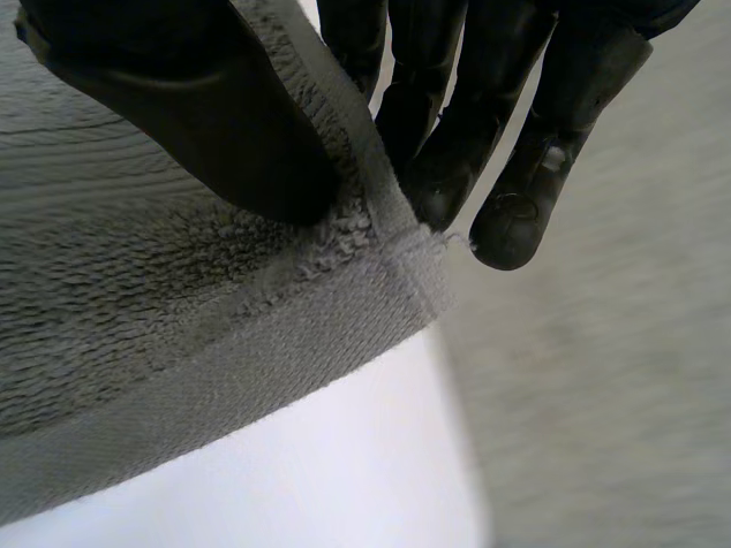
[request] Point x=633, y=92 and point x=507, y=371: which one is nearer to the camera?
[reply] point x=633, y=92
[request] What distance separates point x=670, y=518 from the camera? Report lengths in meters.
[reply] 0.492
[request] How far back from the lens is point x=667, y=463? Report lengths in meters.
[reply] 0.489
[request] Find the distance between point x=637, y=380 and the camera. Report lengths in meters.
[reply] 0.497
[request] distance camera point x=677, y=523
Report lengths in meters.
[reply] 0.489
